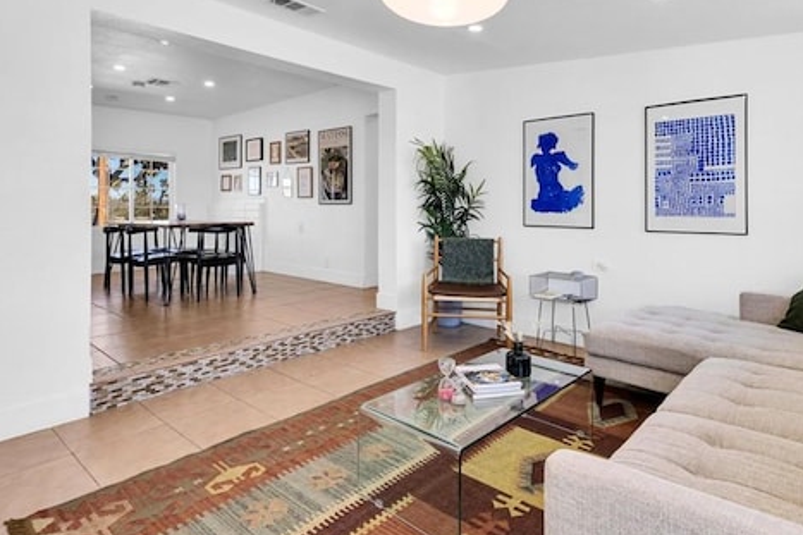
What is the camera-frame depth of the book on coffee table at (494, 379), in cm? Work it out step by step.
Edge pixels: (462, 384), (522, 381)
Physical size parallel to the image plane ≈ 29.0 cm
Size in the image = √((522 − 462)² + (384 − 381)²) = 60 px
Focal length ≈ 500 px
Distance = focal length × physical size ÷ size in the image = 500 × 29.0 ÷ 60 = 241.7 cm
